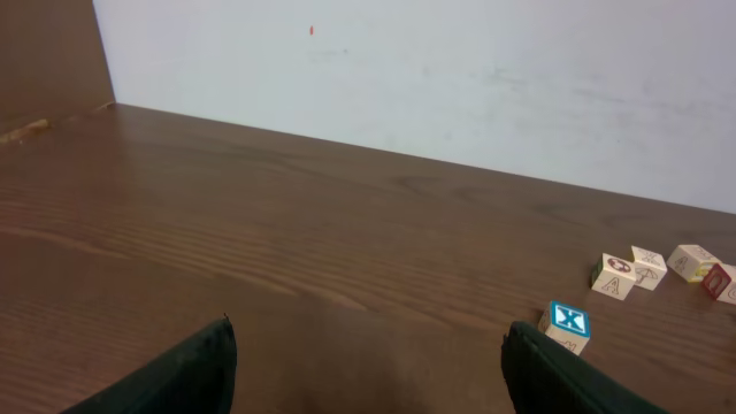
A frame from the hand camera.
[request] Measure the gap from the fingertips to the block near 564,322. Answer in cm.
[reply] I'd put it at 25.8 cm.
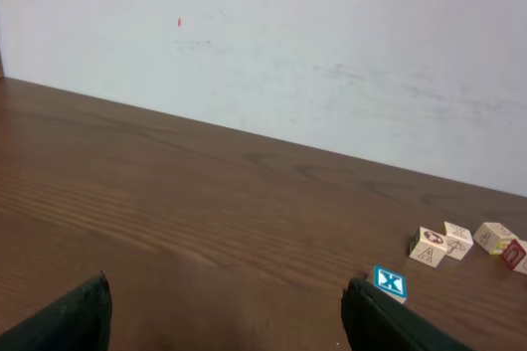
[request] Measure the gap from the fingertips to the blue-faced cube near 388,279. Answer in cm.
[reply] I'd put it at 26.5 cm.
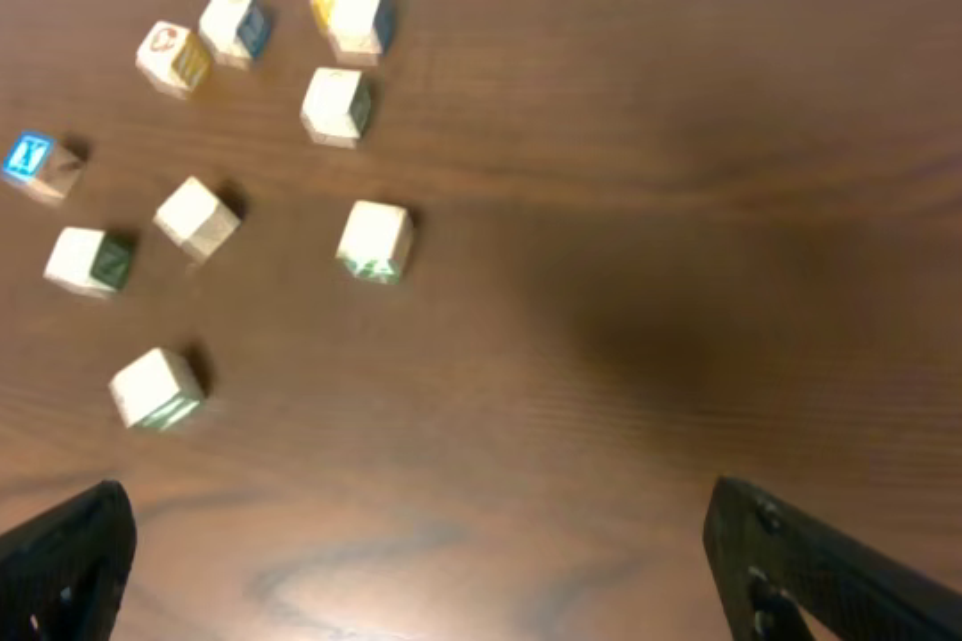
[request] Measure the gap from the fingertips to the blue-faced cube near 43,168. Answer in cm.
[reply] I'd put it at 39.5 cm.
